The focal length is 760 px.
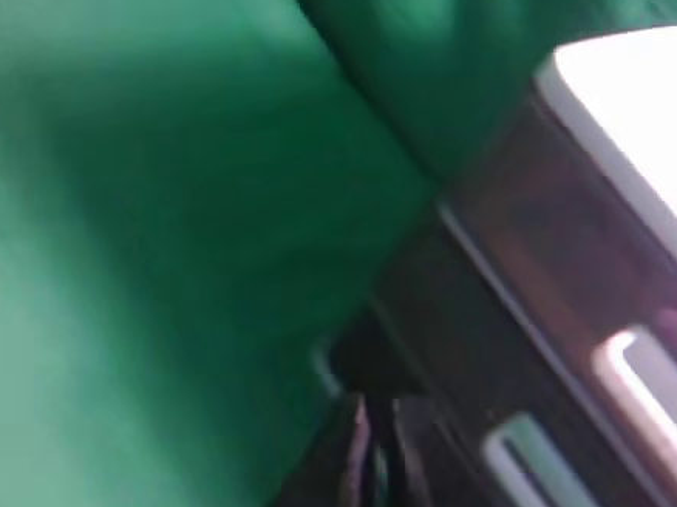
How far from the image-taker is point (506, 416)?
41.0 cm

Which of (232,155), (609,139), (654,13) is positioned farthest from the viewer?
(232,155)

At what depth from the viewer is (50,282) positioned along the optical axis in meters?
0.507

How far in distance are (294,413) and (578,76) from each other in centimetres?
29.9

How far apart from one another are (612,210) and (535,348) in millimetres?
88

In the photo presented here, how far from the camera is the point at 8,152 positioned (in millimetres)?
550

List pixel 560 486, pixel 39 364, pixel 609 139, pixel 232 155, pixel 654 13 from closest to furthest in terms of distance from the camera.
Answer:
1. pixel 609 139
2. pixel 560 486
3. pixel 39 364
4. pixel 654 13
5. pixel 232 155

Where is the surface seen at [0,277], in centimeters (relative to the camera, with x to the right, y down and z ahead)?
(-21.1, 1.5, 49.4)

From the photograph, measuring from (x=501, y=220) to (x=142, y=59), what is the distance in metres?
0.408

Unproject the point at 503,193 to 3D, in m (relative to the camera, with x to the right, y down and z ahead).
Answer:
(0.082, -0.030, 0.375)

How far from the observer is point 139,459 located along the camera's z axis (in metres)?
0.464

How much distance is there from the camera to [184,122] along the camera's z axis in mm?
641

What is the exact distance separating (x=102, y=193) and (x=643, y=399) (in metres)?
0.398

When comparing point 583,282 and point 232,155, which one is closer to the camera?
point 583,282

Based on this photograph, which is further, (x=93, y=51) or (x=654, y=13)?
(x=93, y=51)

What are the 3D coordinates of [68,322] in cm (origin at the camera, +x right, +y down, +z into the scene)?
(-17.0, 4.3, 49.6)

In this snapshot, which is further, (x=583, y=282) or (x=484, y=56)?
(x=484, y=56)

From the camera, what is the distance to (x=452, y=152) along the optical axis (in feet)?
2.369

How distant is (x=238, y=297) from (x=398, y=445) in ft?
1.543

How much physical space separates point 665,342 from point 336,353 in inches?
9.82

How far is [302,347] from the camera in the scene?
559 millimetres

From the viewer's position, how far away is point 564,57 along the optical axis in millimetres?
345

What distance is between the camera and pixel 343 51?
0.792m
